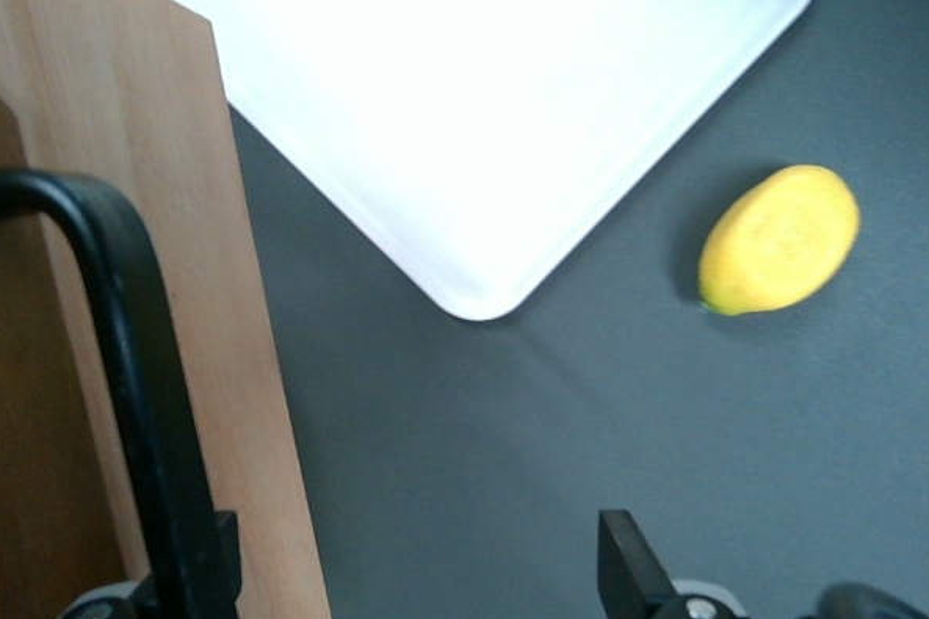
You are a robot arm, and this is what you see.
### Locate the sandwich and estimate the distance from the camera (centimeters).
There isn't a sandwich in this view.

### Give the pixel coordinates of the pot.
I can't find the pot in this picture.

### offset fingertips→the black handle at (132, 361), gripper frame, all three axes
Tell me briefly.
About 4.3cm to the left, 5.2cm up and 5.0cm back.

